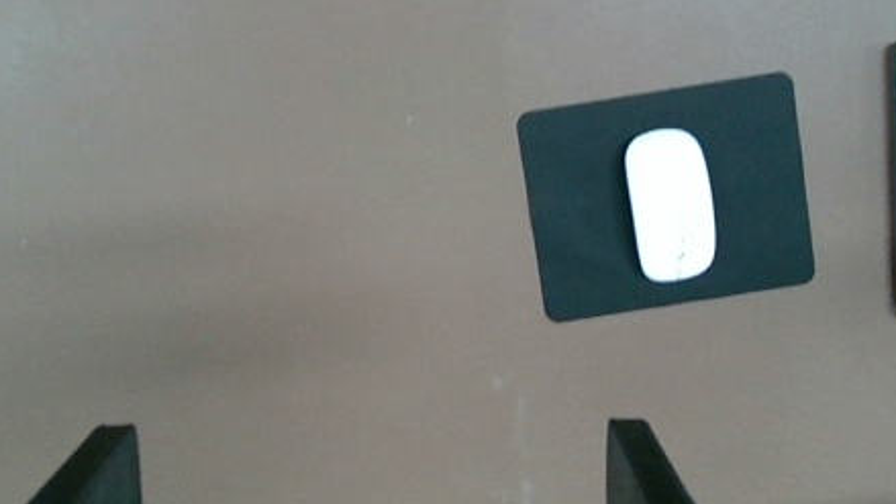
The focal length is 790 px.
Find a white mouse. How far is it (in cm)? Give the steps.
Location: (672, 205)
Edges: (660, 128), (683, 280)
Size in the image = sqrt((683 - 660)^2 + (280 - 128)^2) = 154 px
Real size: about 11.7 cm
Distance from the camera = focal length * real size / size in the image = 790 * 11.7 / 154 = 60.0 cm
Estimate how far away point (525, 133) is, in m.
0.59
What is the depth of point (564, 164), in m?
0.59
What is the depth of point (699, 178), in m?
0.59
